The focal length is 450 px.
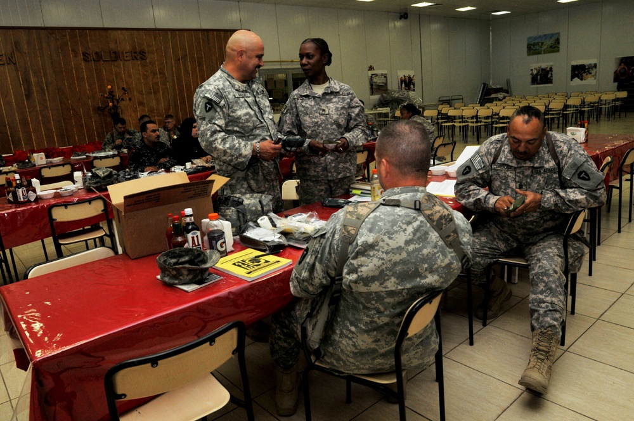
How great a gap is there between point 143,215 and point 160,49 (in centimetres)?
855

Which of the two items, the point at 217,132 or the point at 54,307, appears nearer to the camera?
the point at 54,307

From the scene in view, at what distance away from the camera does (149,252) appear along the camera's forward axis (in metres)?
2.18

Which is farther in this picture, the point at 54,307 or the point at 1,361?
the point at 1,361

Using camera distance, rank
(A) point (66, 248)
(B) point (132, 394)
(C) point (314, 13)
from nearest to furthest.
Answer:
(B) point (132, 394) < (A) point (66, 248) < (C) point (314, 13)

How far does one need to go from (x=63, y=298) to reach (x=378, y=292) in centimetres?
126

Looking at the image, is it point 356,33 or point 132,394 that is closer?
point 132,394

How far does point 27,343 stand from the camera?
1457 millimetres

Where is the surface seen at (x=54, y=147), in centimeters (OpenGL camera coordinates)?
(-498, 120, -852)

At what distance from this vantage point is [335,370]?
5.75 feet

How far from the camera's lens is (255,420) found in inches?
85.3

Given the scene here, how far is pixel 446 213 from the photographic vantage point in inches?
61.5

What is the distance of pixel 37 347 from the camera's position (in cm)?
143

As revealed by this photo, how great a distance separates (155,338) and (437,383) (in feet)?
4.82

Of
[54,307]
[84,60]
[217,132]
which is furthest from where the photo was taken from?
[84,60]

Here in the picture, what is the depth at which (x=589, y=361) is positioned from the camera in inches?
94.7

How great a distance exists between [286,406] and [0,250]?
2.96 metres

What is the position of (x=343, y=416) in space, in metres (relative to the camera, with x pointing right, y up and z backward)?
(0.13, -0.98, -2.14)

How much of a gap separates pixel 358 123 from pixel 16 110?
7.48 meters

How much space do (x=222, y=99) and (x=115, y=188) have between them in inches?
34.1

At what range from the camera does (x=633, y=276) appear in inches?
132

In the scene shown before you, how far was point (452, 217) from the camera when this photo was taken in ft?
5.17

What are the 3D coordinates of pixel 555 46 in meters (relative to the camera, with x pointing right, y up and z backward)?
(9.11, 6.27, -17.17)
